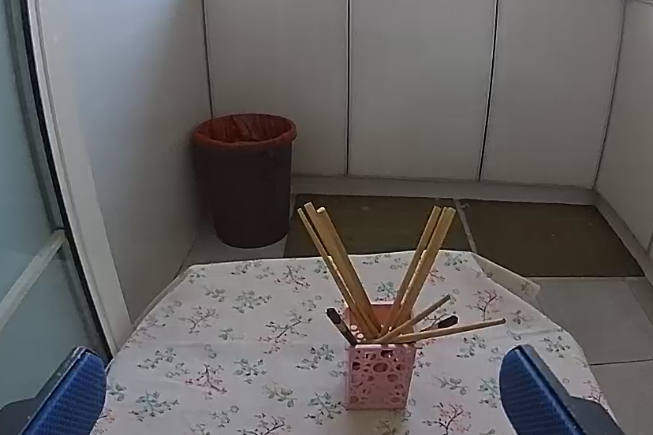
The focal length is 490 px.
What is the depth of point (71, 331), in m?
0.530
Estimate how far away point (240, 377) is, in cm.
56.4
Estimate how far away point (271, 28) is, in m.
1.260
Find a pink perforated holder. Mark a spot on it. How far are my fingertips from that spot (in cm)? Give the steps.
Where the fingertips would meet: pixel (304, 344), depth ≈ 13.1 cm
Pink perforated holder: pixel (377, 372), depth ≈ 48.9 cm
Forward = object depth − fingertip depth = 48.9 − 13.1 = 35.8 cm
Right of the fingertips ≈ 7.6 cm
Down from the fingertips ≈ 12.7 cm
Total distance = √(forward² + right² + down²) = √(35.8² + 7.6² + 12.7²) = 38.7 cm
